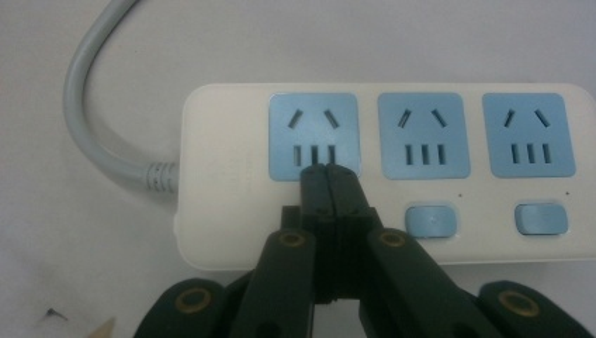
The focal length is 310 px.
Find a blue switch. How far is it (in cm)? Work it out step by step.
Location: (540, 218)
Endpoints: (516, 218), (567, 218)
Apparent size = 567 − 516 = 51 px
Actual size ≈ 1.9 cm
Distance from the camera = focal length × actual size ÷ apparent size = 310 × 1.9 ÷ 51 = 11.5 cm
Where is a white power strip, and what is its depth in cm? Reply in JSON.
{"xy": [470, 155], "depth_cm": 11.4}
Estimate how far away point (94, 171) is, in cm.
13.7
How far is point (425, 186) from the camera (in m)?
0.112
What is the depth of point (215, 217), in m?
0.108
